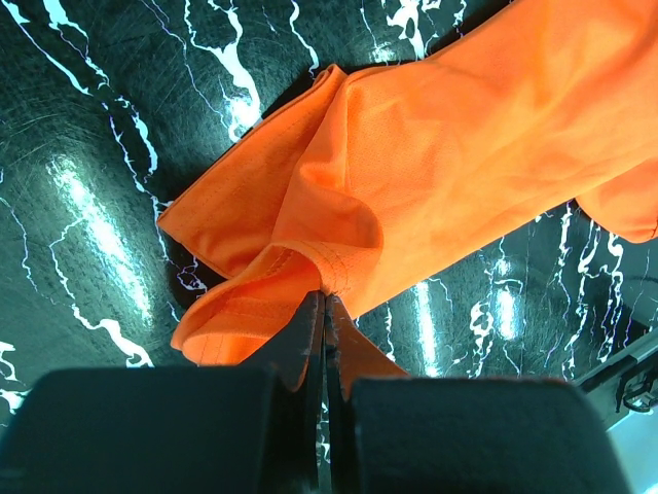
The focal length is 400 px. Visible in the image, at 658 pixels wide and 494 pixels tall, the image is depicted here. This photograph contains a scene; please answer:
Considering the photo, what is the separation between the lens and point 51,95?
0.537 feet

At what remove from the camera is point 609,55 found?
0.823 ft

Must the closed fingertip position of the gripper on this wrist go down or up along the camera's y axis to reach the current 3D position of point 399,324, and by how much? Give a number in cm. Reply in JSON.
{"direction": "down", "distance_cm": 3.7}

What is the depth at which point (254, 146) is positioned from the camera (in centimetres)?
20.2

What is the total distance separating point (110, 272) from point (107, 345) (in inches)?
1.74

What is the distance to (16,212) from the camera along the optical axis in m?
0.175

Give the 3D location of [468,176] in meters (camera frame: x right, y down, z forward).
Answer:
(0.086, -0.046, 0.248)

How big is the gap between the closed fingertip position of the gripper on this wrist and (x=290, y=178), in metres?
0.088

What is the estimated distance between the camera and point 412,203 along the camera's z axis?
0.229 meters

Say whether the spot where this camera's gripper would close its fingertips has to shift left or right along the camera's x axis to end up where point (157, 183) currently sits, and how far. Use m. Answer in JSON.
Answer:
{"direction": "left", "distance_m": 0.082}

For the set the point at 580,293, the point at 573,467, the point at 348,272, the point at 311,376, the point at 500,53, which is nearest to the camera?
the point at 573,467

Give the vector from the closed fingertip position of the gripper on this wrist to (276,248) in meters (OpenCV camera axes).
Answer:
(-0.022, -0.020, 0.024)

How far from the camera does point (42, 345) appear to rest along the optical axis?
20.2 cm

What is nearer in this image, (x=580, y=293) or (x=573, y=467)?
(x=573, y=467)

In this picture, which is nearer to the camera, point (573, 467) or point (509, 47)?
point (573, 467)

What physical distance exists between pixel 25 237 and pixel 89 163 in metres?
0.045

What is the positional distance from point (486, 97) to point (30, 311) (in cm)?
26.6

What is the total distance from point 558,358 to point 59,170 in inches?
19.00

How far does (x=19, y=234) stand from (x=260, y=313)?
0.115 metres

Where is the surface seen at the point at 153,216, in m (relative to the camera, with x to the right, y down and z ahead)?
(-0.089, -0.017, 0.200)

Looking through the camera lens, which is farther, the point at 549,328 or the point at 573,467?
the point at 549,328

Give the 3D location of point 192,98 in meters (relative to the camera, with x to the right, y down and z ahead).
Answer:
(-0.064, -0.071, 0.186)

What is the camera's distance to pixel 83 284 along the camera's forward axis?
0.199 m

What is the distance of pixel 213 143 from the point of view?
198 millimetres

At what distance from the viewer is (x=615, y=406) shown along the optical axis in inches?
21.79

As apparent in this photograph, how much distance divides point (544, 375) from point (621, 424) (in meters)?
0.290

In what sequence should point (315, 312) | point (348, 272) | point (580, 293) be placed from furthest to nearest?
point (580, 293) → point (348, 272) → point (315, 312)
